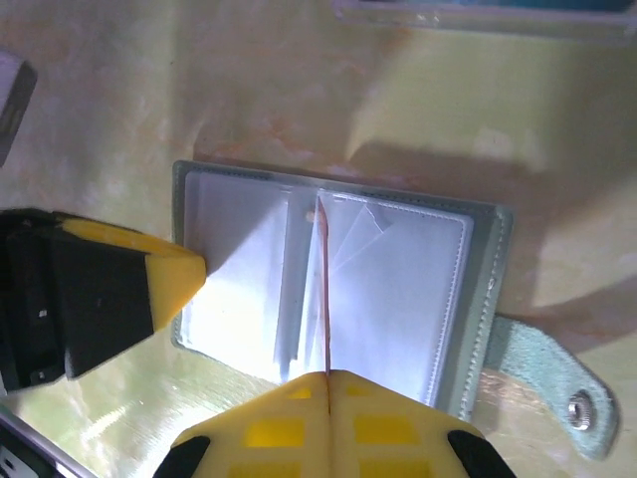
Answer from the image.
What's the depth of pixel (x=280, y=286) in this frame, in cm? Just the number. Answer: 17.8
Out of pixel (x=495, y=142) and pixel (x=257, y=103), which is closer in? Answer: pixel (x=495, y=142)
pixel (x=106, y=417) or pixel (x=246, y=108) nearer to camera Answer: pixel (x=246, y=108)
Of the two, pixel (x=586, y=279) and pixel (x=79, y=372), which is closest to the camera? Answer: pixel (x=586, y=279)
